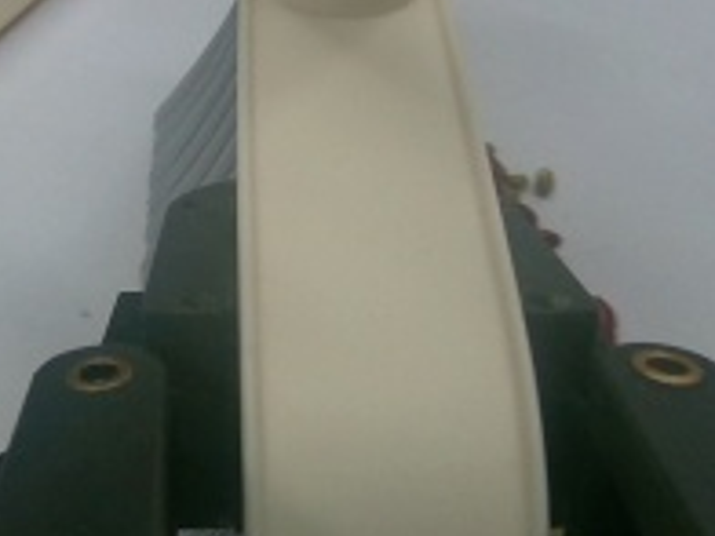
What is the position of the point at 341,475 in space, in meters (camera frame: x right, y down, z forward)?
(-0.002, 0.018, 0.069)

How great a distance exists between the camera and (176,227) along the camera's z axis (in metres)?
0.098

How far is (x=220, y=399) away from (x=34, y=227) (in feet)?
0.388

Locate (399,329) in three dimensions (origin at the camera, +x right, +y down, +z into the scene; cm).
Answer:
(0.4, 0.6, 7.5)

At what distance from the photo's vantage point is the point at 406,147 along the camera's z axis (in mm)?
86

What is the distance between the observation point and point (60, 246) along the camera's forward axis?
6.92 inches

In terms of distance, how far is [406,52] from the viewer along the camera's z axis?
0.094 meters

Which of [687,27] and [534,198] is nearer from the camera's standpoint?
[534,198]

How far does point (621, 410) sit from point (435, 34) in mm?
49

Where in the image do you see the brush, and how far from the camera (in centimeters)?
(381, 370), 7.3 centimeters

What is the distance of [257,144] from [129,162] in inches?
4.58

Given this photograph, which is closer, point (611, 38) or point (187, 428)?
point (187, 428)

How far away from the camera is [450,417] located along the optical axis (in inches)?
2.82

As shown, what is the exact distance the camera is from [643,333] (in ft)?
0.527

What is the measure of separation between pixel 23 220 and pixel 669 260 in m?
0.143

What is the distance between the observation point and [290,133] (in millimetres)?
86

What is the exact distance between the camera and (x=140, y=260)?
0.173 m

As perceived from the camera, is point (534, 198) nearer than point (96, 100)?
Yes
